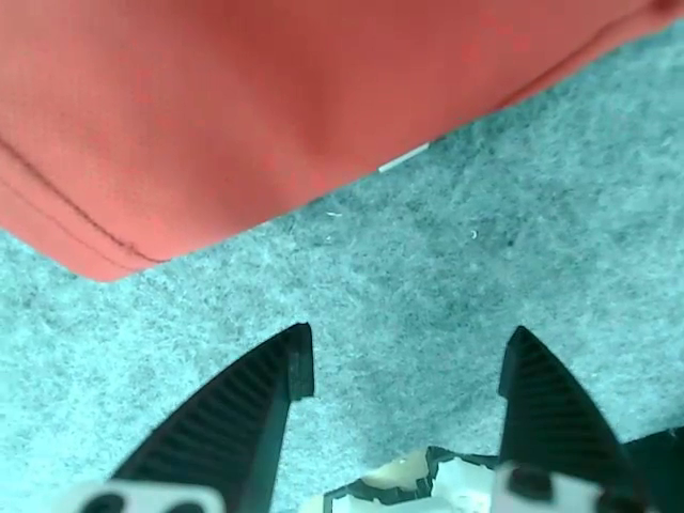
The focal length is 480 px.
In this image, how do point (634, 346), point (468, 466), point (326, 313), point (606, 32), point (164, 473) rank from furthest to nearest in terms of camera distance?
point (468, 466)
point (634, 346)
point (326, 313)
point (606, 32)
point (164, 473)

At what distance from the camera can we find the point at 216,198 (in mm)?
125

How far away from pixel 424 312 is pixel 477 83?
8.0 cm

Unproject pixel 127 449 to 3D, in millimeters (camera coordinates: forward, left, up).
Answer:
(199, 87, -79)

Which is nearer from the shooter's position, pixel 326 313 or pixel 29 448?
pixel 326 313

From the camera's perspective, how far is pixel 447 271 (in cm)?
15.7

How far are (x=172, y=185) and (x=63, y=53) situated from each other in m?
0.036

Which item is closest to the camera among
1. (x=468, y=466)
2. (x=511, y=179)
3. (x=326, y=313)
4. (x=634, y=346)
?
(x=511, y=179)

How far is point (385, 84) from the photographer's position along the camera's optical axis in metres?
0.113

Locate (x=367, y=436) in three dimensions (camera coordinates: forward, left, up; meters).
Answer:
(0.207, -0.011, -0.077)

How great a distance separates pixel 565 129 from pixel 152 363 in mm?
152

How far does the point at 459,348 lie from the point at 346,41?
0.386 feet

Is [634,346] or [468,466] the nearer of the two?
[634,346]

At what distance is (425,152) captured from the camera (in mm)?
132

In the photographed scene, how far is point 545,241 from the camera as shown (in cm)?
15.4

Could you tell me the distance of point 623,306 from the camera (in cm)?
17.4

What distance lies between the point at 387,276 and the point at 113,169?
8.5 centimetres

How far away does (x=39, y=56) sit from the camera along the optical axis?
0.103 metres

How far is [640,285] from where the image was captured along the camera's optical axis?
16.9cm

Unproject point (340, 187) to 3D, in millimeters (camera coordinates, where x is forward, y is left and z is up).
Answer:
(136, 0, 20)

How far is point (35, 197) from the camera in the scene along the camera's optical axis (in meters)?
0.121

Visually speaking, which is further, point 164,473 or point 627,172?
point 627,172

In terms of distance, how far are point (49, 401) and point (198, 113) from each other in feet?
0.429
